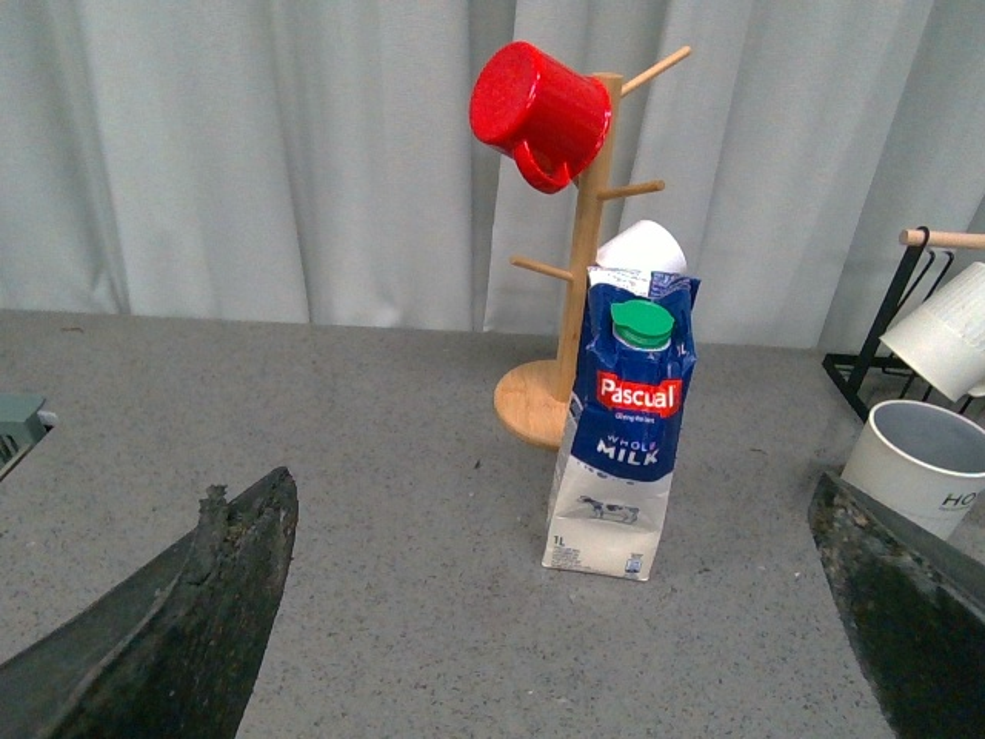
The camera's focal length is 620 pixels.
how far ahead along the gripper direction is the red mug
12.9 inches

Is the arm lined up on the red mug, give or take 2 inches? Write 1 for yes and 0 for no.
1

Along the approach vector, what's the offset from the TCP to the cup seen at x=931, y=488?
9.1 inches

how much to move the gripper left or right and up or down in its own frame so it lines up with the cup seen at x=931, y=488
11.0 inches to the right; 7.7 inches down

